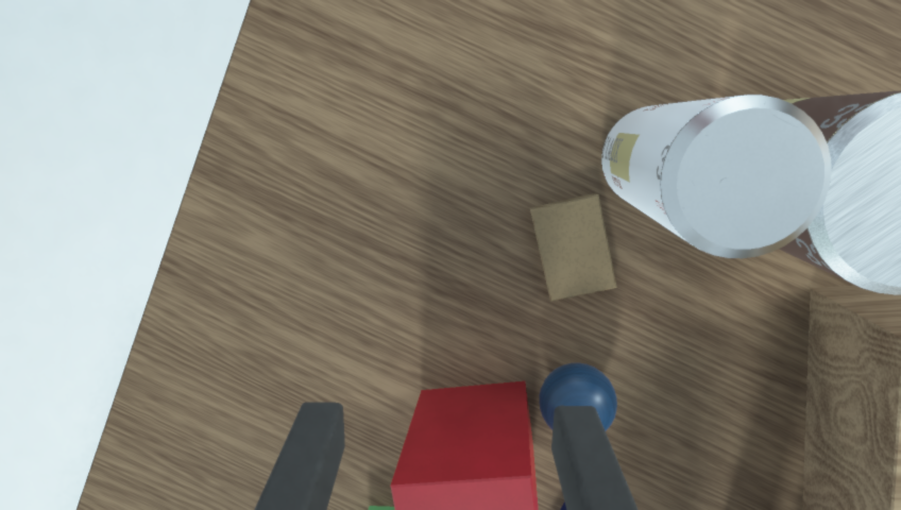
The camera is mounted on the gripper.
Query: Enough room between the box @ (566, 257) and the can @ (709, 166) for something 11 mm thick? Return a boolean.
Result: False
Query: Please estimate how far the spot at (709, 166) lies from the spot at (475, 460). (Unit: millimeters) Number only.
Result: 168
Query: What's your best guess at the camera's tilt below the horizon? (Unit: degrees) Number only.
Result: 76
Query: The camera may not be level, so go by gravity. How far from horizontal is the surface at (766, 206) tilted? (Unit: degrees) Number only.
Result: 0
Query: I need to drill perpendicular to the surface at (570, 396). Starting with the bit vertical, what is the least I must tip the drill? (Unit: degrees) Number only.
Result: 37
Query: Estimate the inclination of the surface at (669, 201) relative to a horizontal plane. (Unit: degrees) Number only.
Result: 46
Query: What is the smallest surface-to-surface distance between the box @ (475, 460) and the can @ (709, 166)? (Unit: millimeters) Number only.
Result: 121
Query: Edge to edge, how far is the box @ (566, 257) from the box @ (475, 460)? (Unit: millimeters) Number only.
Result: 54
